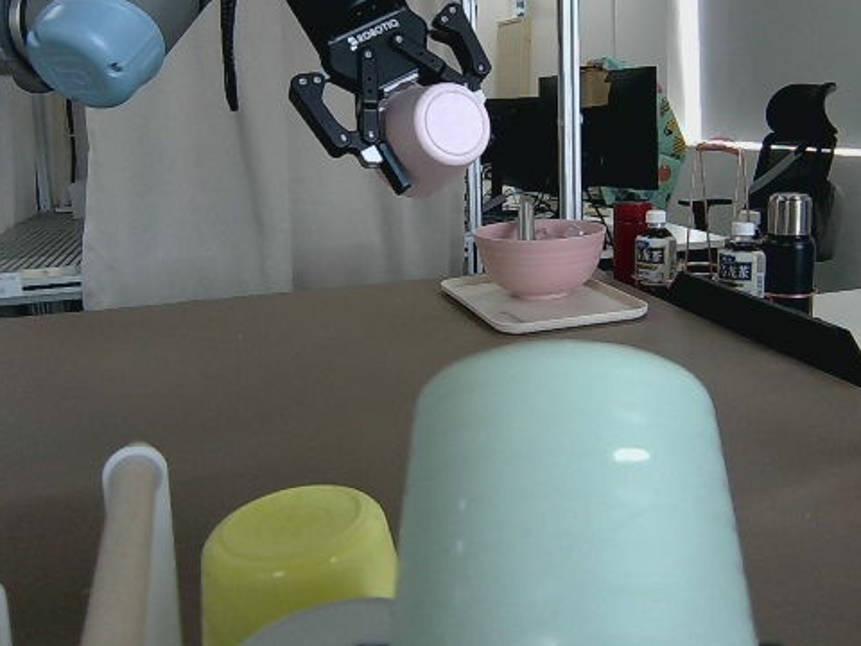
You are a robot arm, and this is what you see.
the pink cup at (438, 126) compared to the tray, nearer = The pink cup.
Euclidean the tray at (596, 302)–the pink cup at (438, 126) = 25.7 inches.
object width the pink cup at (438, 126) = 2.7 inches.
